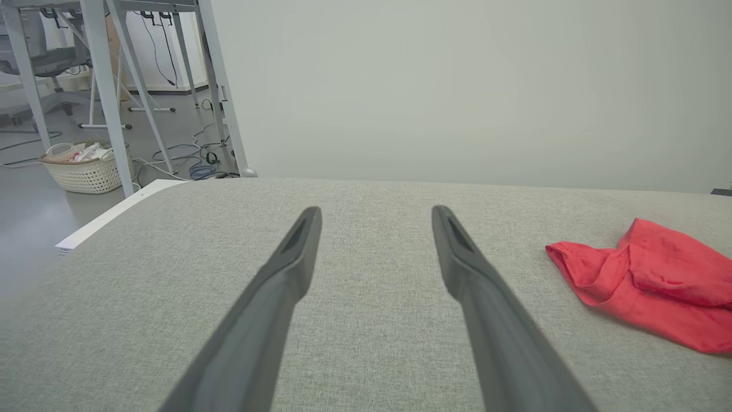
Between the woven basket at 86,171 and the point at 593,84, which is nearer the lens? point at 593,84
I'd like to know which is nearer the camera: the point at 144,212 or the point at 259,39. point at 144,212
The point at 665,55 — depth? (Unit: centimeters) 46.7
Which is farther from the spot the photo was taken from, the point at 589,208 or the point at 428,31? point at 428,31
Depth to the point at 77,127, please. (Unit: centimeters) 178.8
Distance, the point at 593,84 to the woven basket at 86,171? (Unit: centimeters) 158.5
